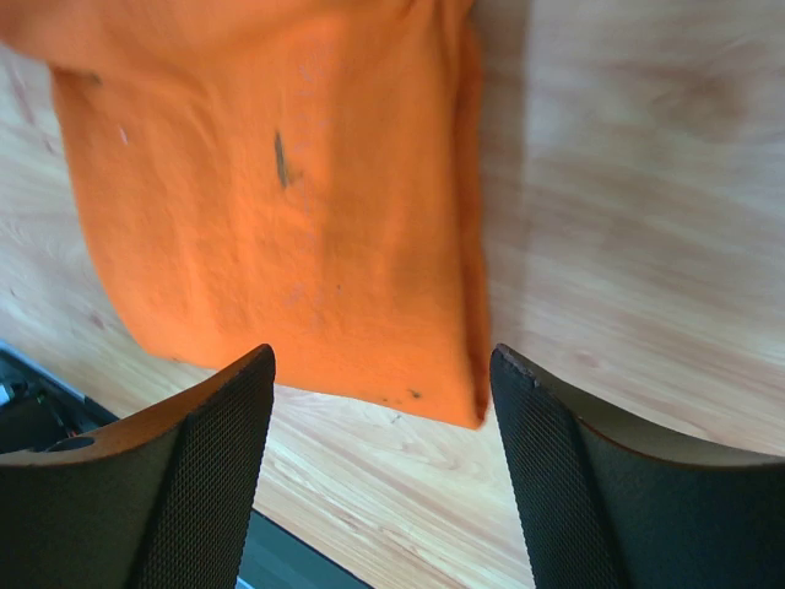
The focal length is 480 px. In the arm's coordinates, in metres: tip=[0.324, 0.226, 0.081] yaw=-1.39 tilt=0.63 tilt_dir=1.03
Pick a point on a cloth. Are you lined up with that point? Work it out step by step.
Cloth: pixel (271, 156)
Going straight down, the gripper lands at: (438, 301)
Offset right in the image ~ -0.071 m
Offset up in the image ~ 0.050 m
Image right, in the arm's axes = (cos(yaw), sin(yaw)) = (cos(-1.39), sin(-1.39)) = (0.180, -0.984)
Image up, in the arm's axes = (-sin(yaw), cos(yaw)) = (0.984, 0.180)
Move = offset right * image right + offset up * image up = -0.071 * (0.180, -0.984) + 0.050 * (0.984, 0.180) = (0.036, 0.079) m
Target = tip + move = (0.324, 0.226) + (0.036, 0.079) = (0.360, 0.305) m
Length of the move = sqrt(0.036**2 + 0.079**2) = 0.087 m
Lined up (within 0.02 m)? 0.087 >= 0.02, so no
